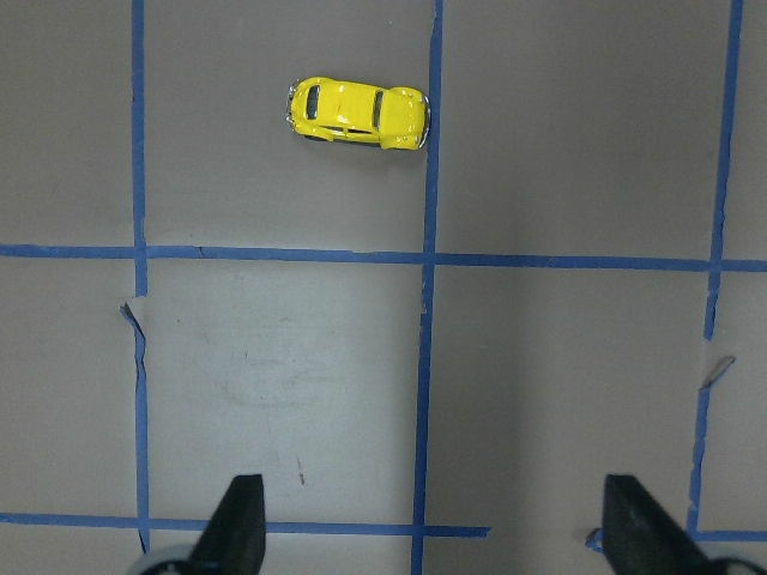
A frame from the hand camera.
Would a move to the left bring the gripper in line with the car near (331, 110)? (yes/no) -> Yes.
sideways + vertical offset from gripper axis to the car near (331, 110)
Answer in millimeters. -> 55 left, then 165 up
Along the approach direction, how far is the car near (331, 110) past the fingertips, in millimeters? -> 281
